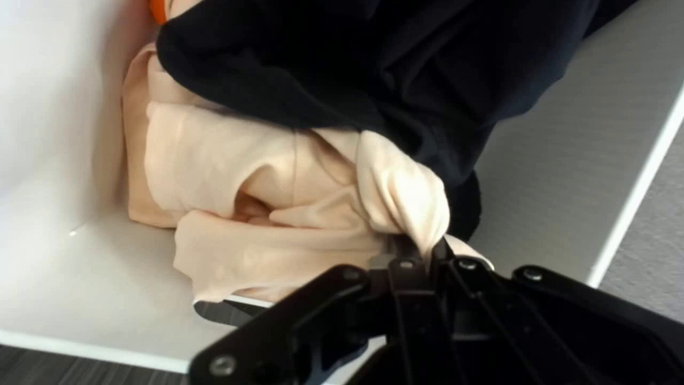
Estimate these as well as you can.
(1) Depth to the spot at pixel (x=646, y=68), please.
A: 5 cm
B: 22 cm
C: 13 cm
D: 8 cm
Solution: B
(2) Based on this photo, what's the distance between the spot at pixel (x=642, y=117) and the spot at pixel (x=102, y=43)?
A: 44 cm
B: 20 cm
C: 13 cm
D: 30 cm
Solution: D
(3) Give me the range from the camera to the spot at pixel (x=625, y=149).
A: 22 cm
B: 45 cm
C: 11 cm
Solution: A
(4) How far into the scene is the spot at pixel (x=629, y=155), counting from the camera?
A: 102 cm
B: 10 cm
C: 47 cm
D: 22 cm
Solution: D
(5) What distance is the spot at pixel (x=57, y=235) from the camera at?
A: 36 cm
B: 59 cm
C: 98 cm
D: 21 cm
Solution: D
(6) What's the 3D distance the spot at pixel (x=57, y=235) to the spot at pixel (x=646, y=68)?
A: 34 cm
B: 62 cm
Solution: A
